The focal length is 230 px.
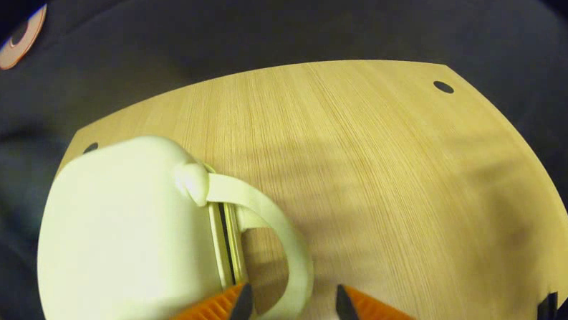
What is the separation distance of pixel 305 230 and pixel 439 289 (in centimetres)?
18.8

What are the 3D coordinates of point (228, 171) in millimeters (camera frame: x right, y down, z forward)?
(-81, 18, 323)

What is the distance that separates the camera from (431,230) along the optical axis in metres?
0.226

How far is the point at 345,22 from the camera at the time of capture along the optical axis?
0.388 meters

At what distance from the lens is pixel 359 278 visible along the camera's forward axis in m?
0.207

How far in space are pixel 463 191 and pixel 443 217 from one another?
0.068 metres

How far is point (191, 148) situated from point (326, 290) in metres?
0.314

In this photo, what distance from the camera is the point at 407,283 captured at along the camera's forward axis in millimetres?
194

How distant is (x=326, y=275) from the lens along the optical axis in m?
0.215

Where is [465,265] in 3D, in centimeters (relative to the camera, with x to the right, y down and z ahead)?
(23.3, 14.0, 19.2)

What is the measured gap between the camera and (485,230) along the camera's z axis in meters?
0.214

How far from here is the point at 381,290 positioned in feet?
0.638

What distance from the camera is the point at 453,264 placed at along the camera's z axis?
0.197 m
